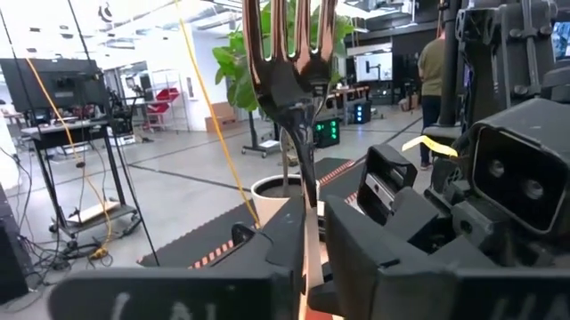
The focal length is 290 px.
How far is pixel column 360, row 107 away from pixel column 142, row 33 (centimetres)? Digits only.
478.3
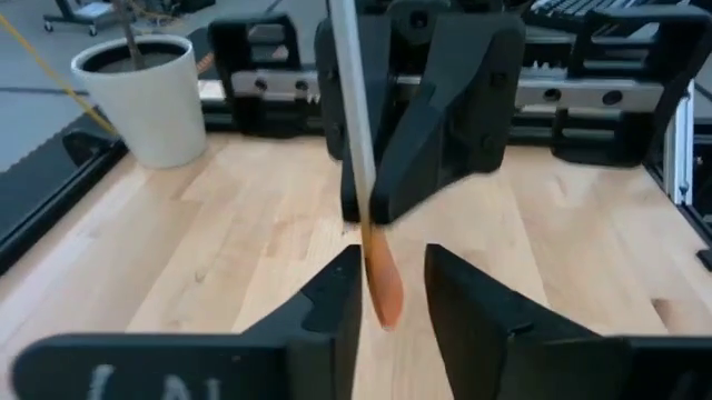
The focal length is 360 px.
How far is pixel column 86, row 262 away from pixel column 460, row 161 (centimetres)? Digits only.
41.7
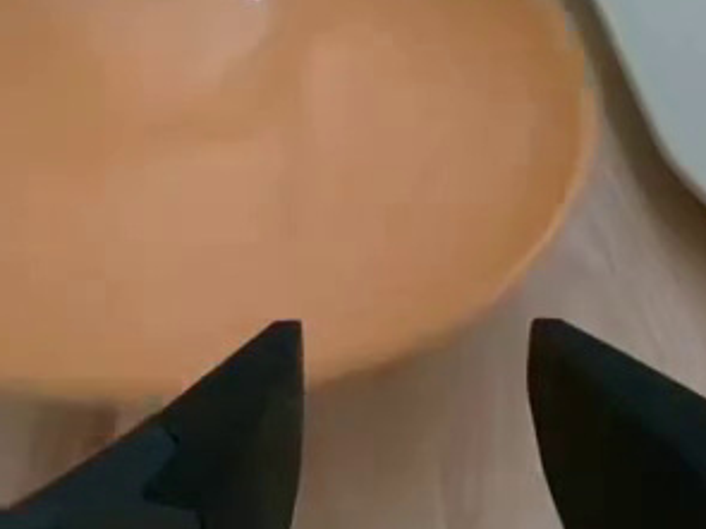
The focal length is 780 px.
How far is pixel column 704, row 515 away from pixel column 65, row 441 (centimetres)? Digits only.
18.8
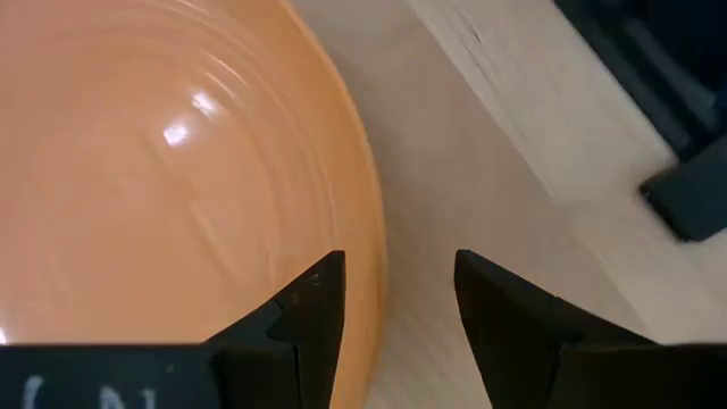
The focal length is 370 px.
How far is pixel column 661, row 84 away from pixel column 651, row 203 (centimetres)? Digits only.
5.0
